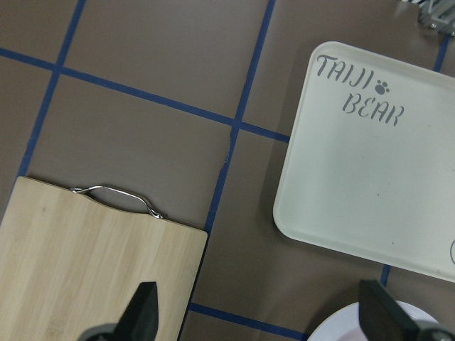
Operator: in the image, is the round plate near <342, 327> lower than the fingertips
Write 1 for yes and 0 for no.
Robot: 1
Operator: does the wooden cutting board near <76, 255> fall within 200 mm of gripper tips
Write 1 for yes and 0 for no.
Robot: 0
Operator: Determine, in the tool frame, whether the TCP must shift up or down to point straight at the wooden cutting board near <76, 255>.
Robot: down
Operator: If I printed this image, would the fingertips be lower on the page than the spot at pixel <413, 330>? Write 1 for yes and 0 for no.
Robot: 0
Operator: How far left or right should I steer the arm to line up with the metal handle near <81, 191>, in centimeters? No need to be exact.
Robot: 20 cm left
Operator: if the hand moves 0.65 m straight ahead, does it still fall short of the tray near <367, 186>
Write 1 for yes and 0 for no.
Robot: 0
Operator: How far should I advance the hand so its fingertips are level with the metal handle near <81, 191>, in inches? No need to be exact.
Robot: 10 in
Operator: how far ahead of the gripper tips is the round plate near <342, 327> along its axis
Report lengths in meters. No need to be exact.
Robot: 0.22 m
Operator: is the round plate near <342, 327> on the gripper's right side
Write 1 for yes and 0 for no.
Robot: 1
